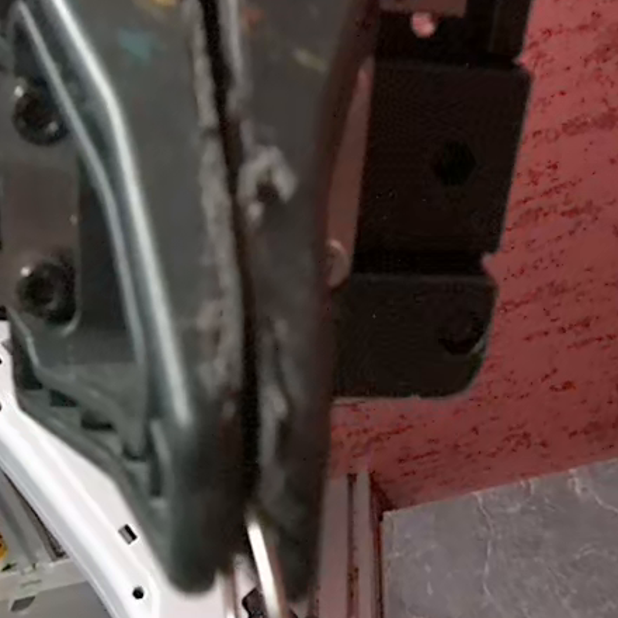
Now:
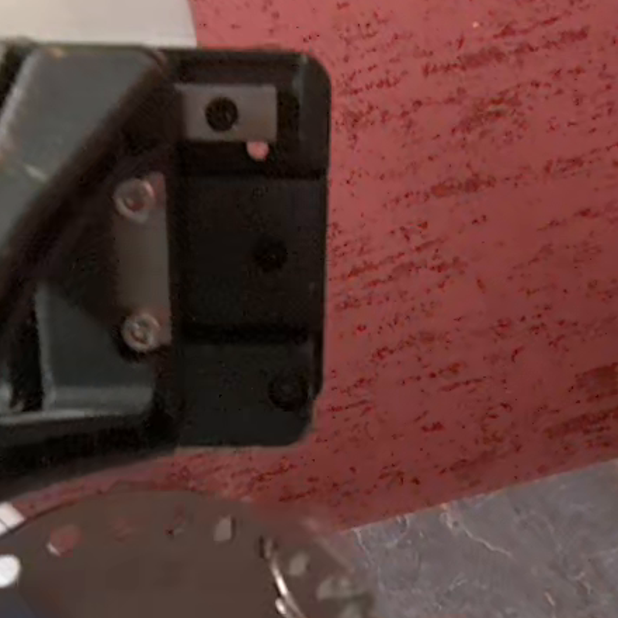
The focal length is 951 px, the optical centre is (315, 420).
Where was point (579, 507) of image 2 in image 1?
out of view
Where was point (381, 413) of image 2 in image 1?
[506, 371]
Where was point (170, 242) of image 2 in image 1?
moved
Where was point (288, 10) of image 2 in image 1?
out of view
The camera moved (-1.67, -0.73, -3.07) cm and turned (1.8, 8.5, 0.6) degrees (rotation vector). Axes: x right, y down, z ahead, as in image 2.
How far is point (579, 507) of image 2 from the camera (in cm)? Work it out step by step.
In image 1: out of view, so can't triangulate
Estimated depth ≈ 72.6 cm
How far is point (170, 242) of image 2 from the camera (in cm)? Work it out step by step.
In image 1: it moved, so can't triangulate
Estimated depth ≈ 16.2 cm
